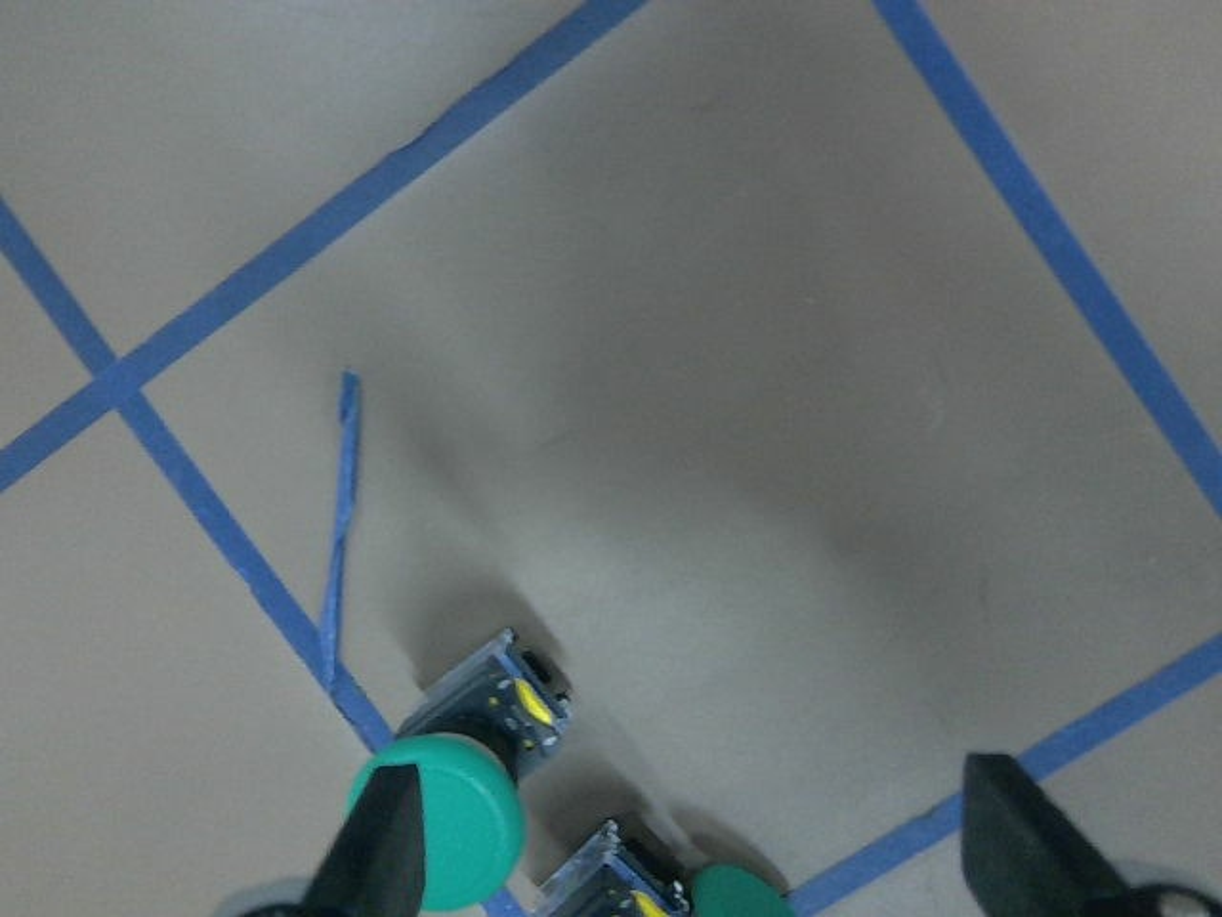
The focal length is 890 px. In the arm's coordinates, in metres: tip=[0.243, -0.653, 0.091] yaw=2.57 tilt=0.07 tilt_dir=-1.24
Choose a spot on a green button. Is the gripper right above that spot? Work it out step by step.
Green button: pixel (722, 889)
Where the gripper would land: (681, 638)
Error right in the picture ≈ 0.011 m
Error up in the picture ≈ -0.068 m
Picture right, in the arm's axes = (cos(yaw), sin(yaw)) = (cos(2.57), sin(2.57)) = (-0.841, 0.541)
Picture up, in the arm's axes = (-sin(yaw), cos(yaw)) = (-0.541, -0.841)
Move = error right × picture right + error up × picture up = 0.011 × (-0.841, 0.541) + (-0.068) × (-0.541, -0.841) = (0.028, 0.063) m
Target = tip + move = (0.243, -0.653) + (0.028, 0.063) = (0.271, -0.590) m
Distance to move = √(0.028² + 0.063²) = 0.069 m
Lined up (within 0.02 m)? 0.069 ≥ 0.02, so no
